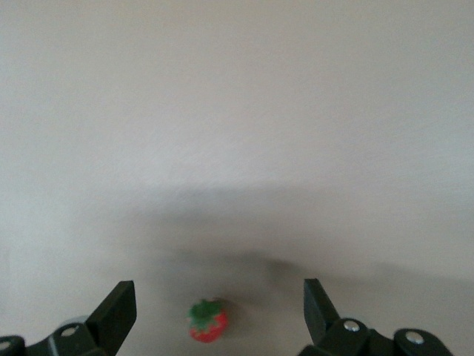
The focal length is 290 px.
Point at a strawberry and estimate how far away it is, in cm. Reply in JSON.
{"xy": [208, 317], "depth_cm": 23.2}
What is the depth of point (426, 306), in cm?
18.5
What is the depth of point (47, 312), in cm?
32.2
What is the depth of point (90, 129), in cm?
30.2
